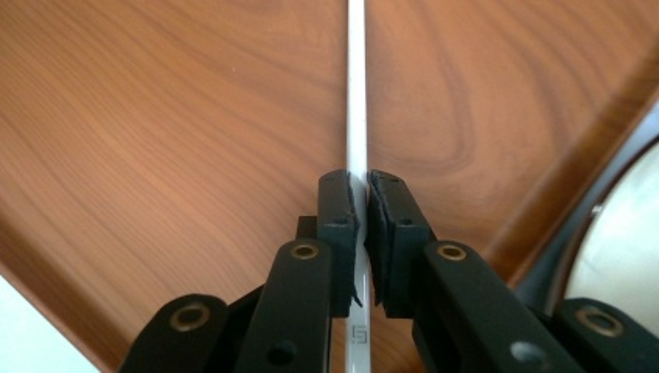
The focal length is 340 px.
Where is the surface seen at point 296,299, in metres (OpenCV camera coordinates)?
(-0.005, 0.019, 0.058)

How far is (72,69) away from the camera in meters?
0.124

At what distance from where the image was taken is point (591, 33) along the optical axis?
0.129 m

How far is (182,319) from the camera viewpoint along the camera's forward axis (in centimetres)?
5.8

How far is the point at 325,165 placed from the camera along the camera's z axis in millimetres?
121

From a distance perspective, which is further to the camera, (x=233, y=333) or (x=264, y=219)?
(x=264, y=219)

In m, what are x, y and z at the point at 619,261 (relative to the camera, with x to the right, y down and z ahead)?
(0.092, 0.024, 0.106)

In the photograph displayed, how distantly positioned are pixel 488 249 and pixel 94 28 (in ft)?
0.543

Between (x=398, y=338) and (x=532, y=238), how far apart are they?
56 millimetres

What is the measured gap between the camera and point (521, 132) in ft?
0.404

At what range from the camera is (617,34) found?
129 mm

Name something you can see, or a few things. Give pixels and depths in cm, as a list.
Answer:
- plate (622, 233): 10.6 cm
- chopstick (355, 86): 10.9 cm

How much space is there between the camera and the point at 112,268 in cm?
11.6

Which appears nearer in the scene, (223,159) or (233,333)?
(233,333)

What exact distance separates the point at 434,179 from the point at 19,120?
15.1 cm

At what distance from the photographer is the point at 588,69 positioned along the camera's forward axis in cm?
12.7

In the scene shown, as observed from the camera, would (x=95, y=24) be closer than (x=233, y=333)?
No
